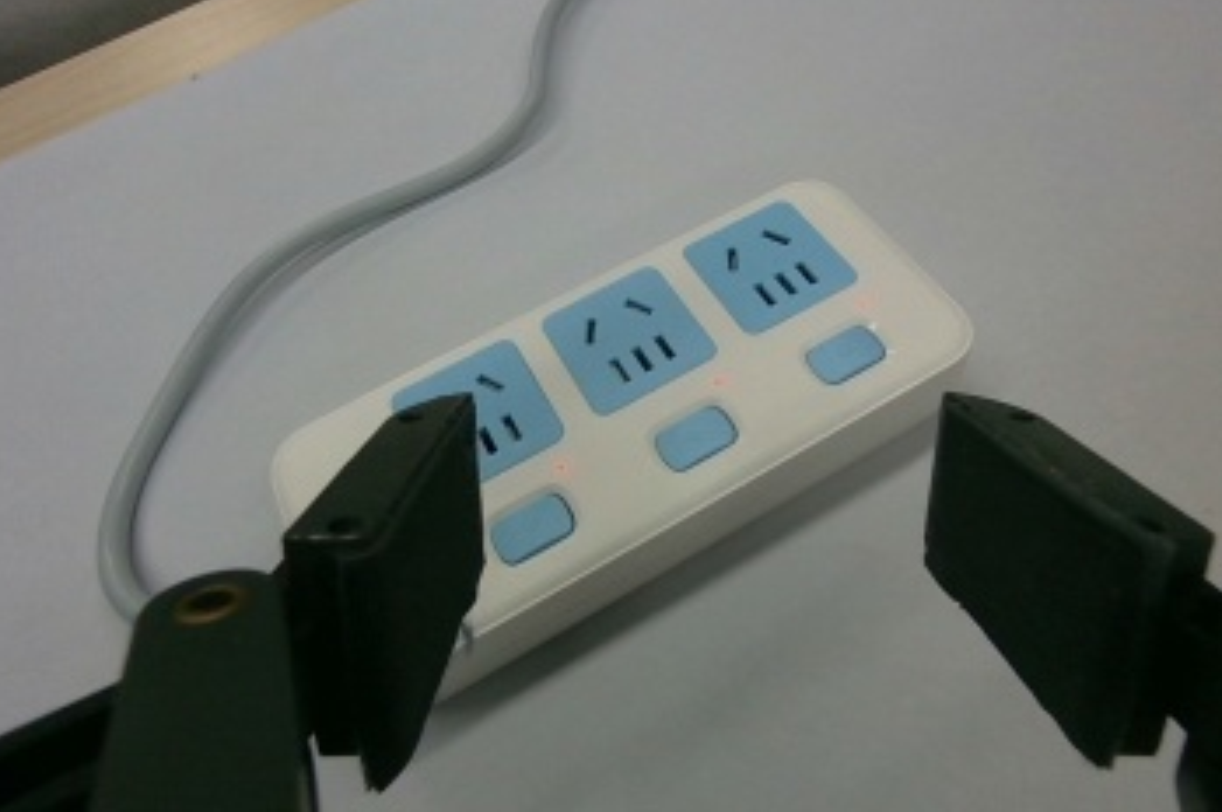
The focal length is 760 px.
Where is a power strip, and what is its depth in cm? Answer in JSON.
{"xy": [684, 390], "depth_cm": 18.2}
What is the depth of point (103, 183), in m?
0.290
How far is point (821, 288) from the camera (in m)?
0.193
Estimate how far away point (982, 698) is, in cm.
16.8
